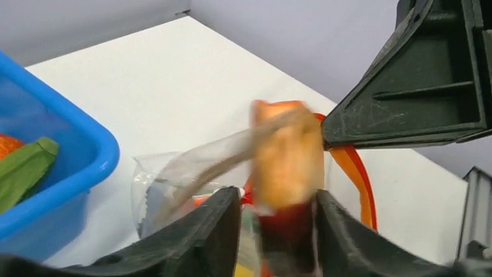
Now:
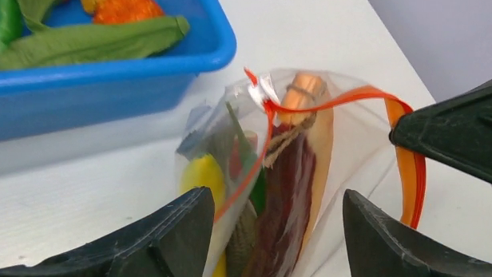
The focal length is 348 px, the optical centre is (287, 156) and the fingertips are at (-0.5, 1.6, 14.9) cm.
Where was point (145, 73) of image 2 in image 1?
[27, 218]
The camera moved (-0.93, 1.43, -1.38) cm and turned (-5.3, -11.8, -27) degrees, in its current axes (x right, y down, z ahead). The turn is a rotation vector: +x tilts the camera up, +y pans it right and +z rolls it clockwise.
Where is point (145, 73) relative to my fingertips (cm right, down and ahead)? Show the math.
Match in image 1: (27, 218)
Lens distortion: small, but the point shifts too little to triangulate reliably
Depth ≈ 29.0 cm
Right of the camera = (x - centre x) × depth / focal length = (145 - 287) × 29.0 / 348 = -11.8 cm
Down from the camera = (y - centre y) × depth / focal length = (73 - 156) × 29.0 / 348 = -6.9 cm
Offset = (right, down, depth) - fingertips = (-11.8, -6.9, 29.0) - (-0.5, 1.6, 14.9) = (-11.3, -8.5, 14.1) cm
Between the fingers? no
